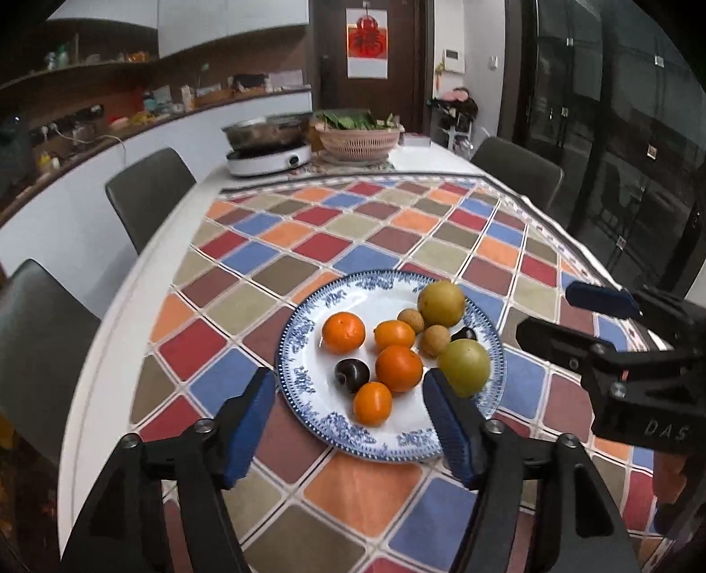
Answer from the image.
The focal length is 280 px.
* **the point at [155, 303] z distance from camera (centimetres):** 31.4
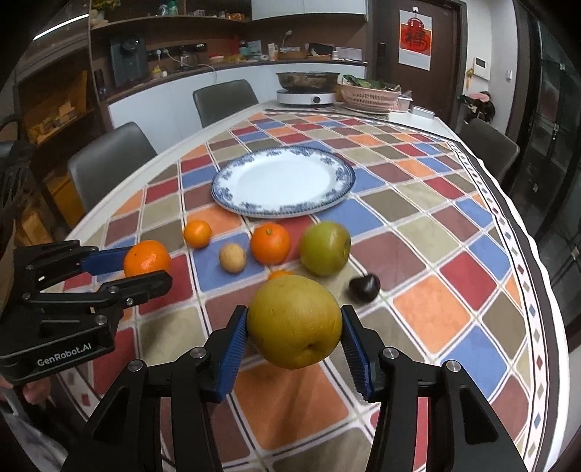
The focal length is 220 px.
* **the point at [277, 175] z distance from camera (centimetres):** 34.2
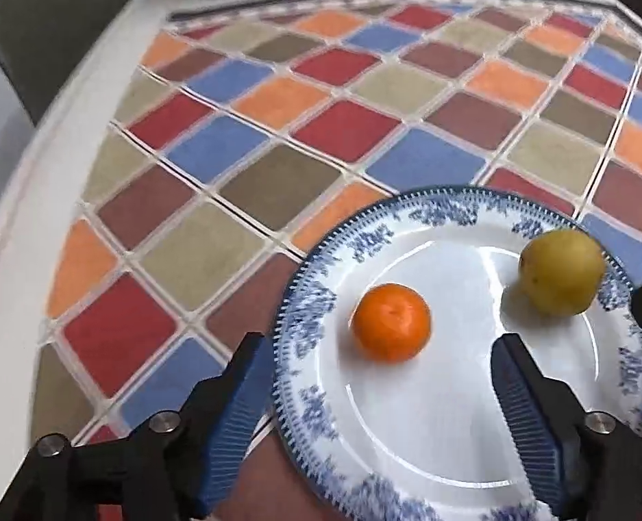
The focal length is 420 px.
* **the point at [205, 144] z distance from camera (centimetres):** 33.5
